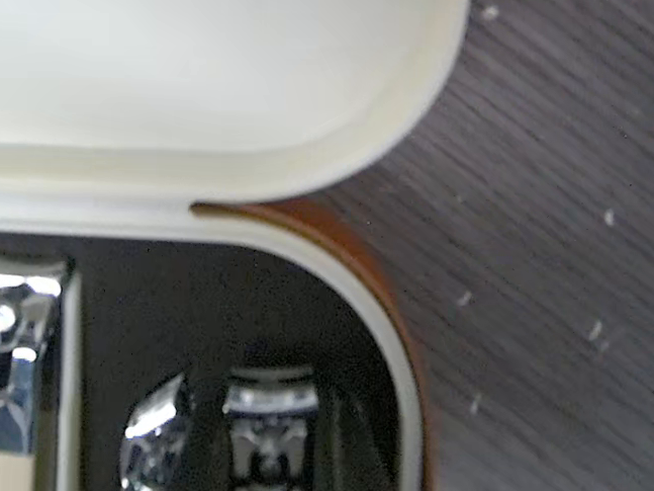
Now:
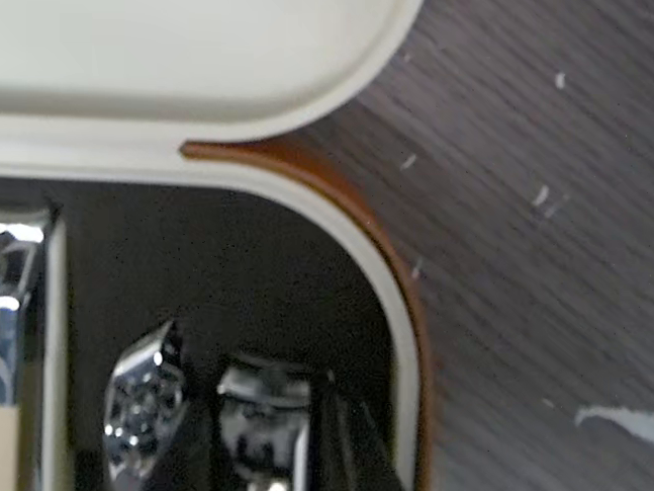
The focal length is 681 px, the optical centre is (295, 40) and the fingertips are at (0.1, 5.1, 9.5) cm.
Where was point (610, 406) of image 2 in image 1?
out of view
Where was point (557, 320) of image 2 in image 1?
[616, 453]
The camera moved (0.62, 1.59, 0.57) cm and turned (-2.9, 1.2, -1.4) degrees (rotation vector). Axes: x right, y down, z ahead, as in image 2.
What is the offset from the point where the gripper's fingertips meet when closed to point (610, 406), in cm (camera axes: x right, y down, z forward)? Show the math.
In image 1: out of view, so can't triangulate
Estimated depth ≈ 10.7 cm
Right of the camera ≈ 5.0 cm
Down from the camera ≈ 5.4 cm
From the fingertips = (right, down, depth) - fingertips = (5.0, 5.4, 10.7) - (0.1, 5.1, 9.5) = (4.9, 0.3, 1.2) cm
Between the fingers? maybe
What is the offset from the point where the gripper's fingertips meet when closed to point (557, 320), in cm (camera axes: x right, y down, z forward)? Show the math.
In image 1: (616, 453)
Lens distortion: small, but non-square pixels can throw off triangulation
Estimated depth ≈ 10.6 cm
Right of the camera ≈ 4.1 cm
Down from the camera ≈ 4.1 cm
From the fingertips = (right, down, depth) - fingertips = (4.1, 4.1, 10.6) - (0.1, 5.1, 9.5) = (4.0, -1.0, 1.1) cm
Between the fingers? maybe
